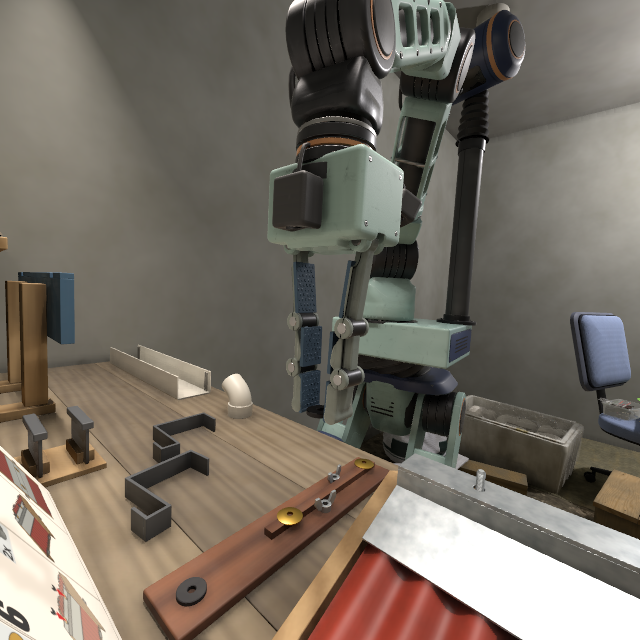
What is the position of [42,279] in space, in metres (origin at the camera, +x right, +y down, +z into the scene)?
(-0.542, -0.079, 0.647)

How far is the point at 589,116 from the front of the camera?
2534mm

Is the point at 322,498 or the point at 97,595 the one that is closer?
the point at 97,595

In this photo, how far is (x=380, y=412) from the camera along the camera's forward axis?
0.823m

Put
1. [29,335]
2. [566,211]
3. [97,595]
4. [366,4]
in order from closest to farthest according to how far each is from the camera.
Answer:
[366,4], [97,595], [29,335], [566,211]

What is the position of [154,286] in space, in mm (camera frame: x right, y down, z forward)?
(-585, -118, 1170)

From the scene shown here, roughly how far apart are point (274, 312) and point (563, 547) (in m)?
1.457

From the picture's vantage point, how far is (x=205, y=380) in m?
0.818

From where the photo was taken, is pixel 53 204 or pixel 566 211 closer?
pixel 53 204

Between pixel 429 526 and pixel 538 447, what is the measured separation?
2.055 m

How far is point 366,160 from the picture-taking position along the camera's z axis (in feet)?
0.712

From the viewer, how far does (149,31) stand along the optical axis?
108.1 centimetres

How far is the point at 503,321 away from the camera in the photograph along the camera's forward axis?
9.728 feet

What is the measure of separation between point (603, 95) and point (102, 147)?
10.192ft

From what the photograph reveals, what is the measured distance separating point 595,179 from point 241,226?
9.049 feet

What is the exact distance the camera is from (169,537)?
345mm

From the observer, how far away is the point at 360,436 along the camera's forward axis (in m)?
0.901

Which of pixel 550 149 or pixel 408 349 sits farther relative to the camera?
pixel 550 149

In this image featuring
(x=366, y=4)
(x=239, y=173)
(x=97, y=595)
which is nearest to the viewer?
(x=366, y=4)

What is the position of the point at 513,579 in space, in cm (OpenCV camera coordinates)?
(11.7, 15.7, 20.0)

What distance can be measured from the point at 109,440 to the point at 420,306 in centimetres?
260.2

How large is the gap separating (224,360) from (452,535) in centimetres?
128.7

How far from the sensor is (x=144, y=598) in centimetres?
27.2
